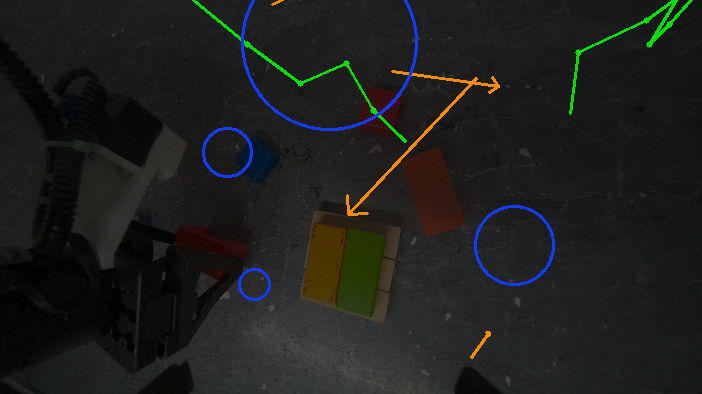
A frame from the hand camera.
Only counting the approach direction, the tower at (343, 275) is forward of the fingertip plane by 0.113 metres.
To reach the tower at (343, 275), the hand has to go right.
